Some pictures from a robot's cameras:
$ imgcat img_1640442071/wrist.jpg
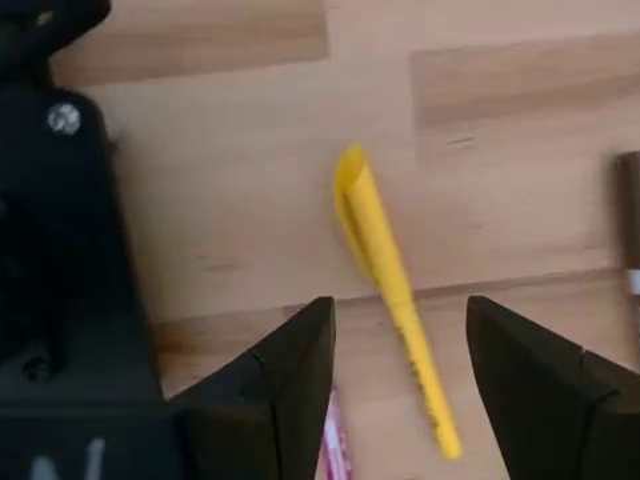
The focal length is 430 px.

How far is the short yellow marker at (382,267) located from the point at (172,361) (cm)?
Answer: 9.6
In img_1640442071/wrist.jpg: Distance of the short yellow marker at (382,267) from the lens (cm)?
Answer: 16.9
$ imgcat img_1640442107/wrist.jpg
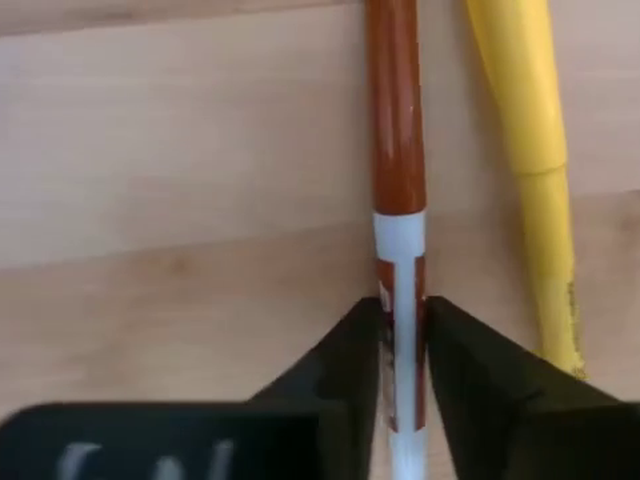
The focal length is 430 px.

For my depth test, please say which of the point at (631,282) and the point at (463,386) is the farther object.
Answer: point at (631,282)
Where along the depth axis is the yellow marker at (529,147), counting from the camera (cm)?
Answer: 8.3
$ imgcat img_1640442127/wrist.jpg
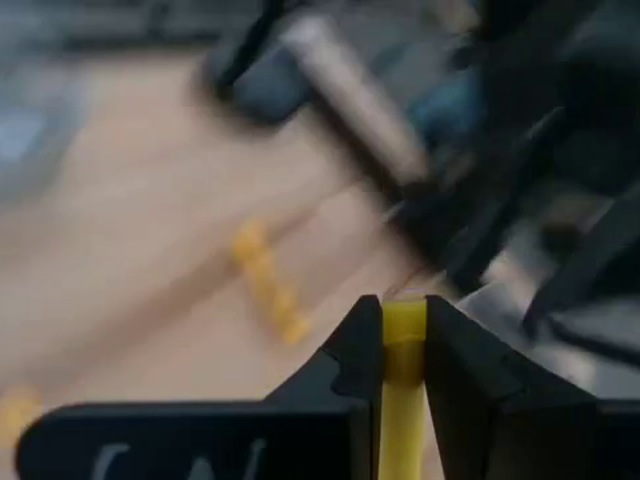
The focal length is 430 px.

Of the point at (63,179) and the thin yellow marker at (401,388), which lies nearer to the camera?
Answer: thin yellow marker at (401,388)
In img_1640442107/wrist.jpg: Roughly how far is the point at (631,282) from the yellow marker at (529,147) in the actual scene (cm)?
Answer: 5.3
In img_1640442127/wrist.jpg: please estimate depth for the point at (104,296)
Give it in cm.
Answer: 34.8
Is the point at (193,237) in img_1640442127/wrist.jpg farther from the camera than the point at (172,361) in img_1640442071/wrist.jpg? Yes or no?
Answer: yes
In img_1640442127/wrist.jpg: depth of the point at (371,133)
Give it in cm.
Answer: 63.9
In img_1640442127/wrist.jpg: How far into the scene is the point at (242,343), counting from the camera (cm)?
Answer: 38.6
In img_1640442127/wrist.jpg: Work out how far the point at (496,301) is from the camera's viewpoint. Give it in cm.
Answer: 53.9
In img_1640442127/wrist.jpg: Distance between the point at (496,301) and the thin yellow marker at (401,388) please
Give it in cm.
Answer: 49.2
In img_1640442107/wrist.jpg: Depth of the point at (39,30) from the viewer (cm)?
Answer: 9.1
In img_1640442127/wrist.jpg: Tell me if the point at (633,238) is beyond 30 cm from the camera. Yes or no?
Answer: no
